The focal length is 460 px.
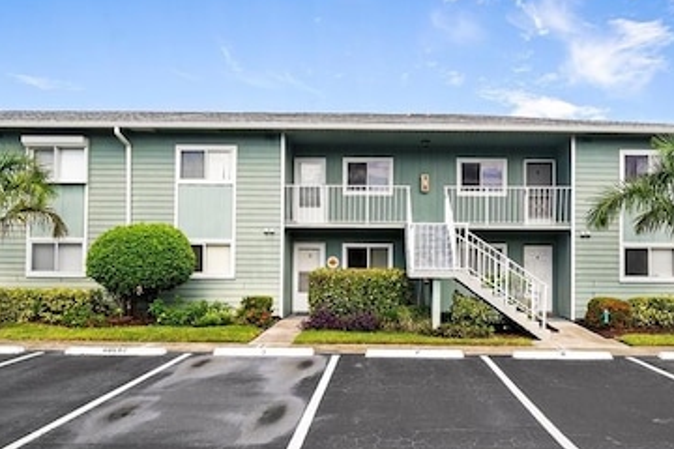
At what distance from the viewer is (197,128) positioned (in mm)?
14792

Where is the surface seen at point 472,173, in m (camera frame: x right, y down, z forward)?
(4.76, -1.71, 15.48)

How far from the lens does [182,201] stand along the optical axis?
15.0 metres

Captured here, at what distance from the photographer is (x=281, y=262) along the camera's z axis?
14365mm

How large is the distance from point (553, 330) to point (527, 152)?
667 cm

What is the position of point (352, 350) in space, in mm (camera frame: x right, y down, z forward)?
(395, 2694, 9465)

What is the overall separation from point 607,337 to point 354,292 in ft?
21.4

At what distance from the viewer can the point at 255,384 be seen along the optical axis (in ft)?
23.6

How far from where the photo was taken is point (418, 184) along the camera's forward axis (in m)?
15.5

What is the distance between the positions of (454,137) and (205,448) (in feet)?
40.3

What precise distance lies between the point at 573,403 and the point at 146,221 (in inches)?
511

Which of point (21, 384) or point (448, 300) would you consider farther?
point (448, 300)

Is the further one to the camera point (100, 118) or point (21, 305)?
point (100, 118)

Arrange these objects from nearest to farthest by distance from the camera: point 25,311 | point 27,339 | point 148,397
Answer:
point 148,397, point 27,339, point 25,311

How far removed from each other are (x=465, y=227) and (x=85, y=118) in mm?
13056

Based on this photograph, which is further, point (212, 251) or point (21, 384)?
point (212, 251)

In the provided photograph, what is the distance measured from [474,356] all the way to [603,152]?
9032 mm

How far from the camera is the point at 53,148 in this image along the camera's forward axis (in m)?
15.3

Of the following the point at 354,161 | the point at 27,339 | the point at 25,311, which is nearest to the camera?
the point at 27,339

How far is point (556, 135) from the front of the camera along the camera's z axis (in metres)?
13.9

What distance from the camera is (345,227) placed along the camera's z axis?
14.3 meters

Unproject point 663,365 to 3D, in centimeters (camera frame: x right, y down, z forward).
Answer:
(617, 266, 778)

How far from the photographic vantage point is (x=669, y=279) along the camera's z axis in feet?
43.3
